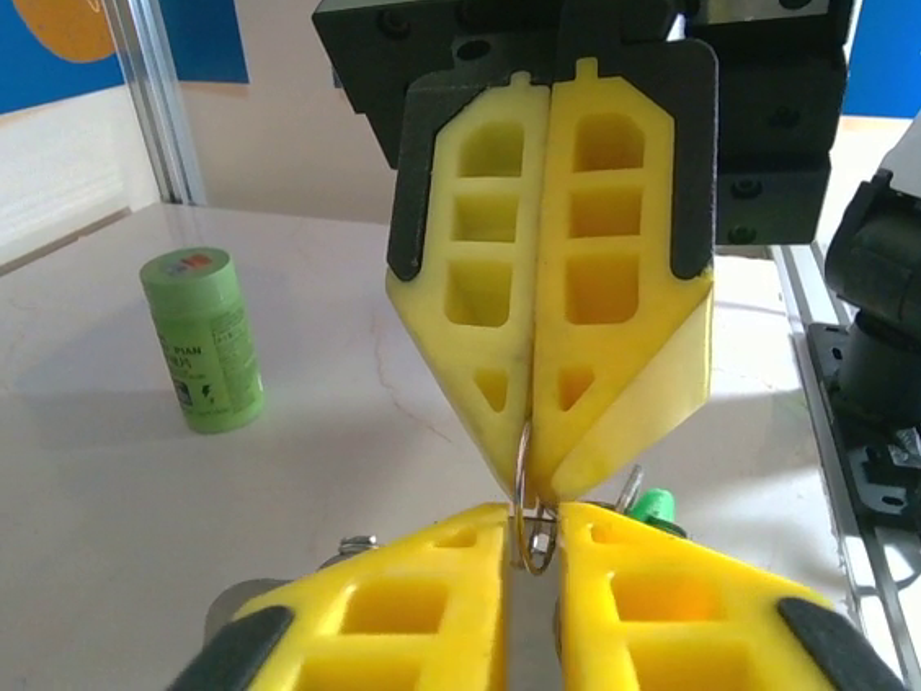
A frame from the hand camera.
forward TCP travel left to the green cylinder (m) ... 0.253
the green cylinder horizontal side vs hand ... left
